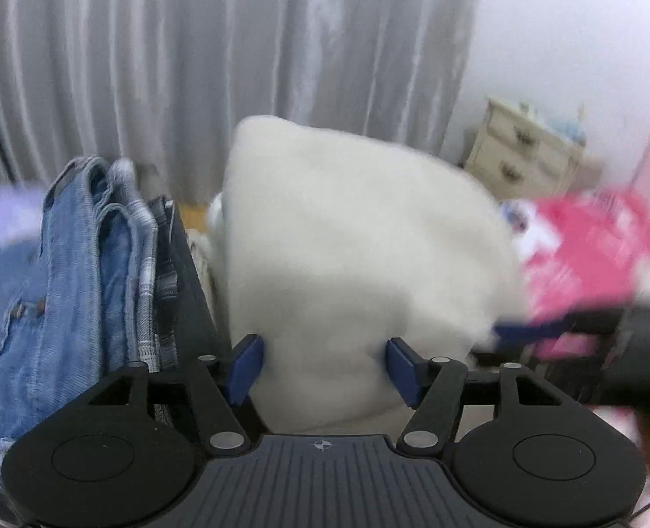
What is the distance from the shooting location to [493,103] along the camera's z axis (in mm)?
1182

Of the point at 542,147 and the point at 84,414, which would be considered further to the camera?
the point at 542,147

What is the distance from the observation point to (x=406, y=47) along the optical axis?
97.1cm

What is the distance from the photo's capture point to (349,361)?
13.5 centimetres

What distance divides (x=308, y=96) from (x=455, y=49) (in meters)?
0.676

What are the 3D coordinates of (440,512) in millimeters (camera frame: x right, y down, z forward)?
(19, 41, 40)

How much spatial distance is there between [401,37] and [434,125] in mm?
432

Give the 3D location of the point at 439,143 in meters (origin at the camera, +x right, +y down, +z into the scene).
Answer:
(0.518, -0.548, 1.342)

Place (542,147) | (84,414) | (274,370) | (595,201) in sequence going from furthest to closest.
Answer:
(542,147), (595,201), (274,370), (84,414)

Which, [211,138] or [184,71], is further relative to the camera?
[211,138]

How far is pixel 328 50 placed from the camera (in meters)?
0.924

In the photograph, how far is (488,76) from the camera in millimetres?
1172

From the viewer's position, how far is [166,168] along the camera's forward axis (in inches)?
41.64

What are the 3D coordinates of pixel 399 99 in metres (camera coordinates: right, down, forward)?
(0.287, -0.631, 1.113)

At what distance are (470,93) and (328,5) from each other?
79.6cm

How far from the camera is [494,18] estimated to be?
96.7cm

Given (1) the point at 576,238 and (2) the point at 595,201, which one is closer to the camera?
(1) the point at 576,238

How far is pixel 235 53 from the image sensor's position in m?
0.828

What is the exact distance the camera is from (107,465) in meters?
0.044

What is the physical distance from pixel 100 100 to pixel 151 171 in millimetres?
337

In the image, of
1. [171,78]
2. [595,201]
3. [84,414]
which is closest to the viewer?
[84,414]

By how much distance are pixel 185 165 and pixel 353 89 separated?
0.671m

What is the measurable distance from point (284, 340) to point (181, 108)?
3.501ft
